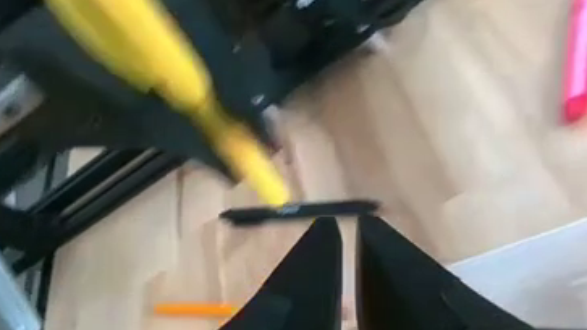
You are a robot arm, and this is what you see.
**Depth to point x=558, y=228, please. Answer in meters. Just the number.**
0.269

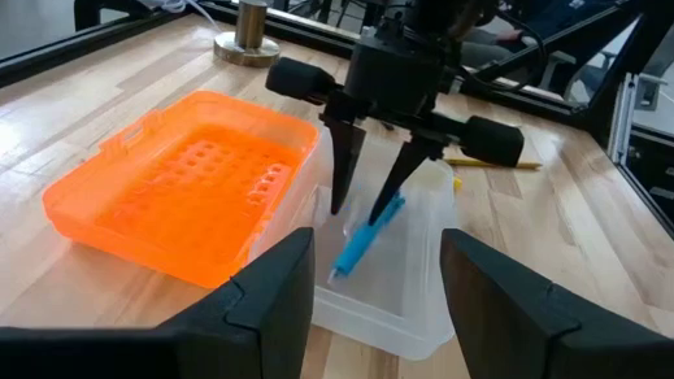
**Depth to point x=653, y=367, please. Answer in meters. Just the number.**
0.042

